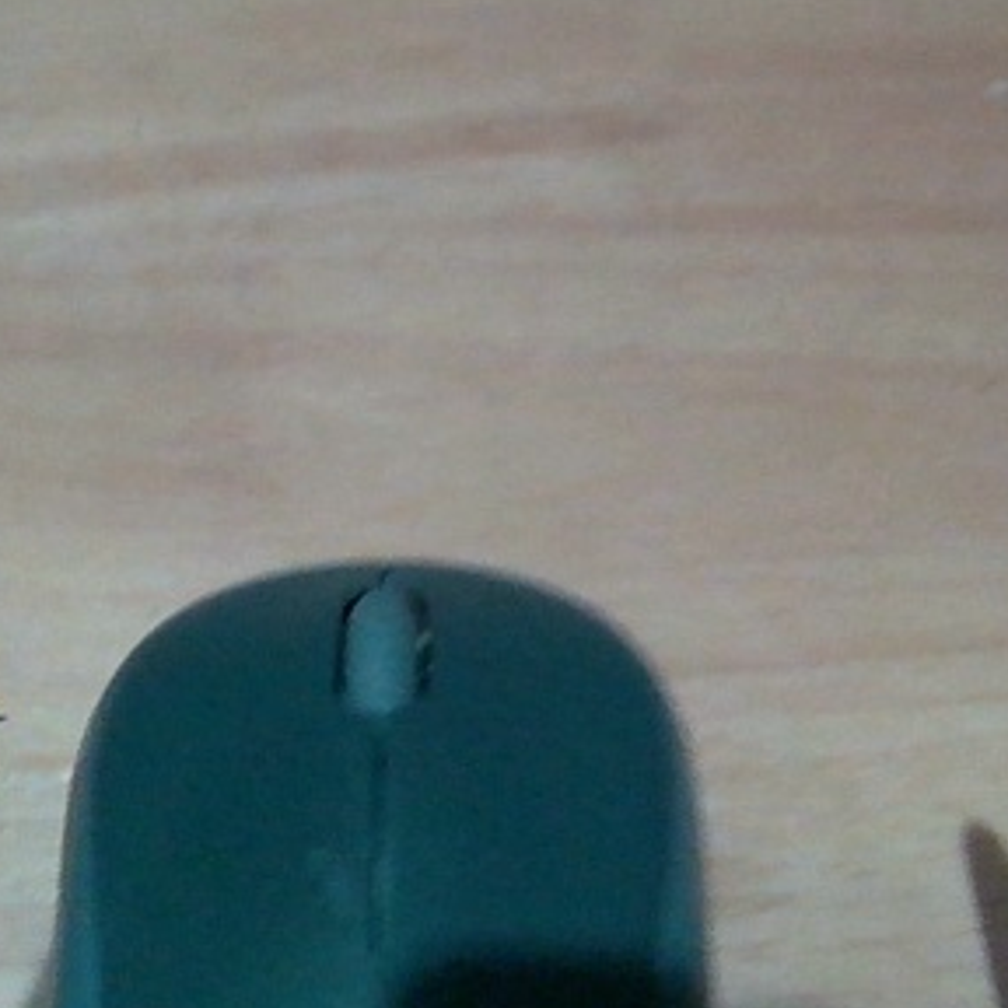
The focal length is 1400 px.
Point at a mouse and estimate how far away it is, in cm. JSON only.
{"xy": [383, 887], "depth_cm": 10.5}
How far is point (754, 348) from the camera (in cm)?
19.1
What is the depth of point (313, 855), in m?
0.107
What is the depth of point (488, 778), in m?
0.113
